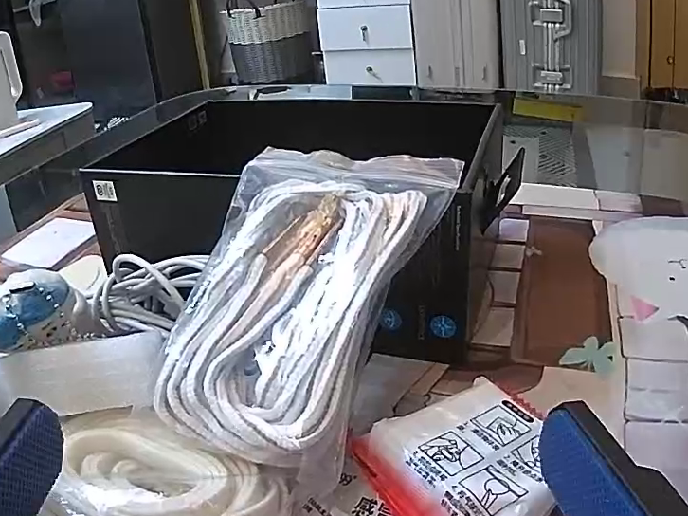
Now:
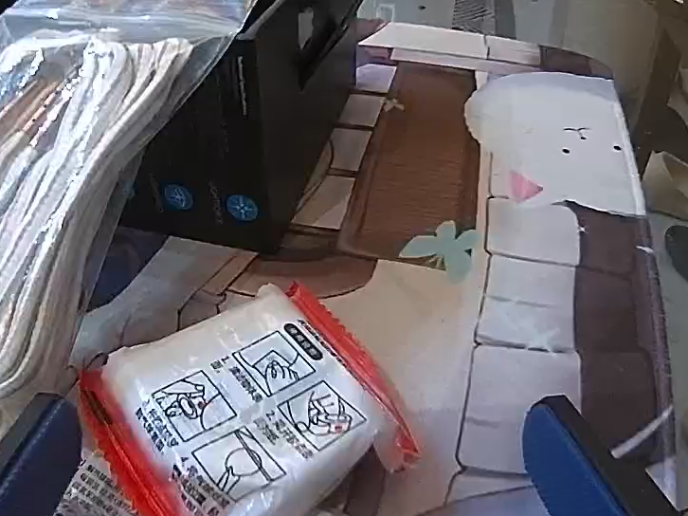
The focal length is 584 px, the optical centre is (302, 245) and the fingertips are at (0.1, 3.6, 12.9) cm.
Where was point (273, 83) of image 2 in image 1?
[473, 228]
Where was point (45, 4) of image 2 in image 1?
[288, 159]
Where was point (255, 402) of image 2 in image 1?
[494, 449]
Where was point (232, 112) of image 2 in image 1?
[447, 249]
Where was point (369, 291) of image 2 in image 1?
[541, 389]
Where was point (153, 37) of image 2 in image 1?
[394, 189]
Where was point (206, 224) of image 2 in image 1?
[410, 341]
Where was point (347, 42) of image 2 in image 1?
[509, 198]
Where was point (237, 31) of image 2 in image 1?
[456, 186]
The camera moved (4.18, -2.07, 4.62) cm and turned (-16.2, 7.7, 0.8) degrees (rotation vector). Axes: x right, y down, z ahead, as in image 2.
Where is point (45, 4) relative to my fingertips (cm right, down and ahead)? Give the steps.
Match in image 1: (288, 159)
Lens distortion: too large to triangulate
Estimated depth ≈ 15.2 cm
Right of the camera ≈ -7.7 cm
Down from the camera ≈ -7.3 cm
From the fingertips = (right, down, depth) - fingertips = (-7.7, -7.3, 15.2) - (0.1, 3.6, 12.9) = (-7.8, -10.9, 2.3) cm
Between the fingers? no
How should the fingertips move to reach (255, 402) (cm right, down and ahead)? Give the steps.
Match in image 1: (494, 449)
Lens distortion: too large to triangulate
Estimated depth ≈ 11.6 cm
Right of the camera = (x - centre x) * depth / focal length = (255 - 302) * 11.6 / 584 = -0.9 cm
Down from the camera = (y - centre y) * depth / focal length = (402 - 245) * 11.6 / 584 = 3.1 cm
From the fingertips = (right, down, depth) - fingertips = (-0.9, 3.1, 11.6) - (0.1, 3.6, 12.9) = (-1.0, -0.5, -1.3) cm
Between the fingers? yes
